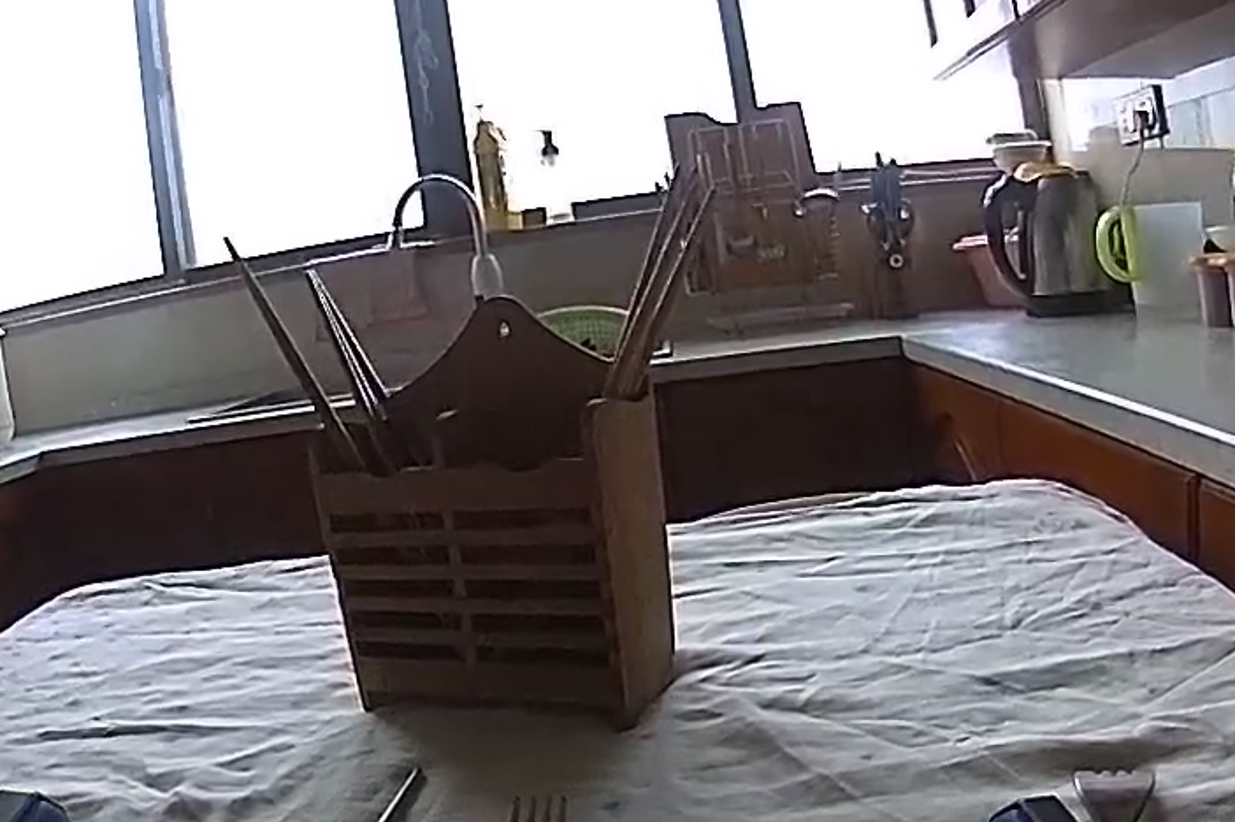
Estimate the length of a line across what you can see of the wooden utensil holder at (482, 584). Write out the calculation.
Real span ≈ 15.7 cm
Opposite edges: (339, 598), (669, 555)
Span in the image = √((669 - 339)² + (598 - 555)²) = 333 px
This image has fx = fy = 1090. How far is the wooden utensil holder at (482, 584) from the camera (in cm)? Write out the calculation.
Distance from the camera = focal length · real span / span in the image = 1090 · 15.7 / 333 = 51.4 cm
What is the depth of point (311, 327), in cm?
221.1
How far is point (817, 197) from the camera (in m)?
1.83
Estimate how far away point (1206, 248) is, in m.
1.25
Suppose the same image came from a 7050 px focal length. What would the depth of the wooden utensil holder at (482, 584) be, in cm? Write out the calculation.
Distance from the camera = focal length · real span / span in the image = 7050 · 15.7 / 333 = 332.4 cm
